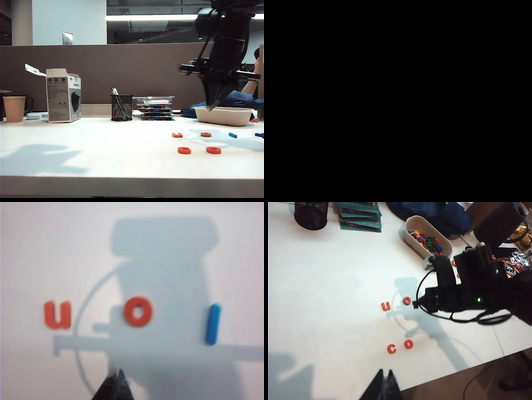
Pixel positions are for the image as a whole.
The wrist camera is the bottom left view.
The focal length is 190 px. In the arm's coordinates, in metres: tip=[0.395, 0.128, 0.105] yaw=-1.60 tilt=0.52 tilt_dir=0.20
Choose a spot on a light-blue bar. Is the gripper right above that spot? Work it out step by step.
Light-blue bar: pixel (212, 324)
Going straight down, the gripper lands at: (135, 339)
Gap right in the image ≈ 0.064 m
Gap up in the image ≈ 0.016 m
Image right, in the arm's axes = (cos(yaw), sin(yaw)) = (cos(-1.60), sin(-1.60)) = (-0.029, -1.000)
Image up, in the arm's axes = (-sin(yaw), cos(yaw)) = (1.000, -0.029)
Move = gap right × image right + gap up × image up = 0.064 × (-0.029, -1.000) + 0.016 × (1.000, -0.029) = (0.014, -0.064) m
Target = tip + move = (0.395, 0.128) + (0.014, -0.064) = (0.409, 0.064) m
Distance to move = √(0.014² + (-0.064)²) = 0.066 m
Lined up (within 0.02 m)? 0.066 ≥ 0.02, so no
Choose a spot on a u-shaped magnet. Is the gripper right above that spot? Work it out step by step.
U-shaped magnet: pixel (49, 316)
Going straight down, the gripper lands at: (135, 339)
Gap right in the image ≈ -0.075 m
Gap up in the image ≈ 0.019 m
Image right, in the arm's axes = (cos(yaw), sin(yaw)) = (cos(-1.60), sin(-1.60)) = (-0.029, -1.000)
Image up, in the arm's axes = (-sin(yaw), cos(yaw)) = (1.000, -0.029)
Move = gap right × image right + gap up × image up = -0.075 × (-0.029, -1.000) + 0.019 × (1.000, -0.029) = (0.021, 0.074) m
Target = tip + move = (0.395, 0.128) + (0.021, 0.074) = (0.416, 0.202) m
Distance to move = √(0.021² + 0.074²) = 0.077 m
Lined up (within 0.02 m)? 0.077 ≥ 0.02, so no
